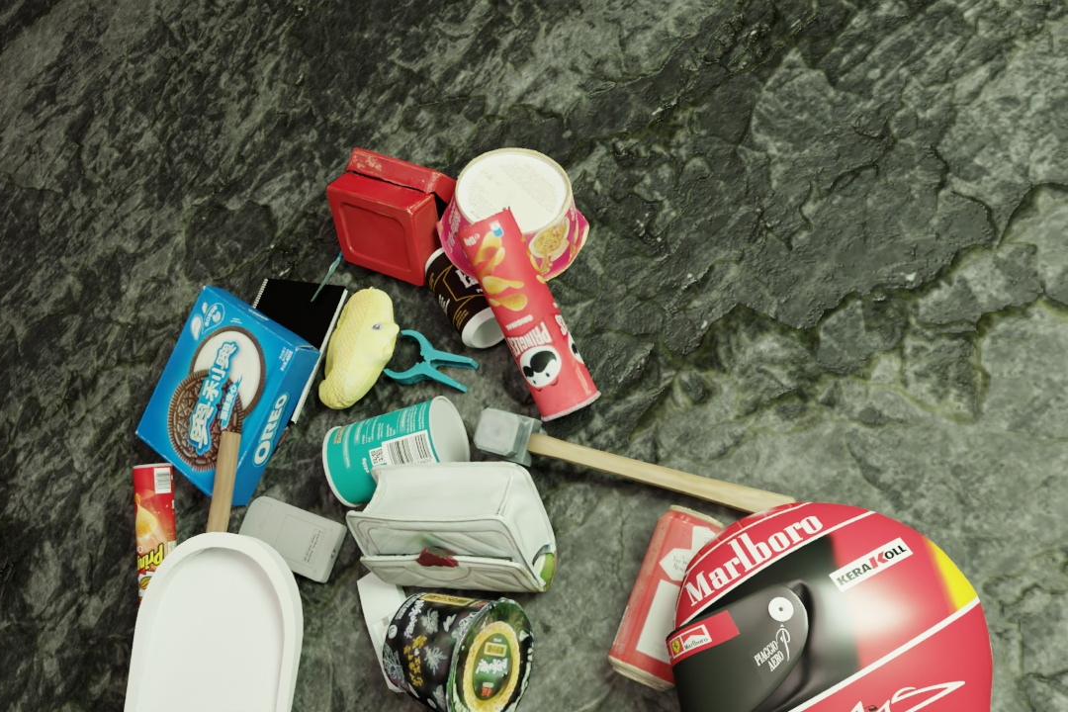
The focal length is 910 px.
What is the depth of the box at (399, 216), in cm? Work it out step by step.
Edges: (327, 194), (436, 231)
True size parallel to the image plane: about 15.4 cm
Apparent size = sqrt((436 - 327)^2 + (231 - 194)^2) = 115 px
Depth = focal length * true size / apparent size = 910 * 15.4 / 115 = 121.9 cm
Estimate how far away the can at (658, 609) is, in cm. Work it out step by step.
Edges: (692, 509), (636, 681)
True size parallel to the image plane: about 17.6 cm
Apparent size = sqrt((692 - 636)^2 + (681 - 509)^2) = 181 px
Depth = focal length * true size / apparent size = 910 * 17.6 / 181 = 88.5 cm
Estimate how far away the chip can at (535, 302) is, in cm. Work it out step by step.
Edges: (481, 220), (576, 411)
True size parallel to the image plane: about 23.7 cm
Apparent size = sqrt((576 - 481)^2 + (411 - 220)^2) = 213 px
Depth = focal length * true size / apparent size = 910 * 23.7 / 213 = 101.3 cm
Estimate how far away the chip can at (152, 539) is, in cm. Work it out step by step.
Edges: (135, 466), (141, 597)
True size parallel to the image plane: about 17.2 cm
Apparent size = sqrt((141 - 135)^2 + (597 - 466)^2) = 131 px
Depth = focal length * true size / apparent size = 910 * 17.2 / 131 = 119.5 cm
